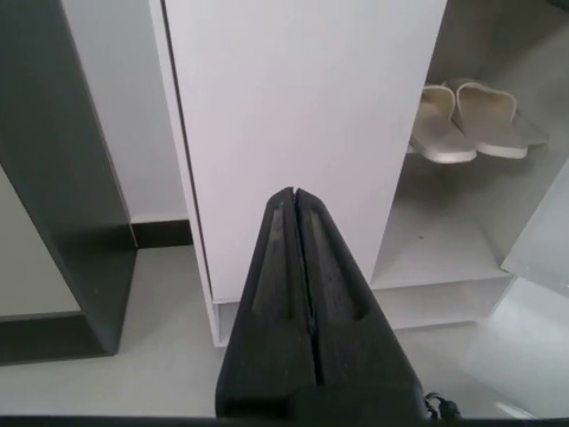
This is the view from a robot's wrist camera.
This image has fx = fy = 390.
depth from camera for the spot at [259, 51]
[m] Tell me briefly. Its depth is about 0.344 meters.
I'd like to know the distance between the spot at [467, 331] and the spot at [470, 122]. [m] Tell me briefly. It comes to 0.378 meters.
Range to the spot at [467, 331]? [m] Tell me briefly. That's 0.707 meters.
Which is nearer in depth, the spot at [477, 49] or the spot at [205, 129]? Tell me briefly. the spot at [205, 129]
What's the depth to the spot at [470, 122]? [m] Tell me briefly. 0.531 meters or so.
What is the depth value of the spot at [46, 286]? [m] Tell me briefly. The spot at [46, 286] sits about 0.496 meters away.
Estimate depth: the spot at [256, 201]. [m] Tell me briefly. 0.455 meters from the camera.
The spot at [205, 129] to the spot at [259, 51], how far? [m] Tell me briefly. ~0.091 meters
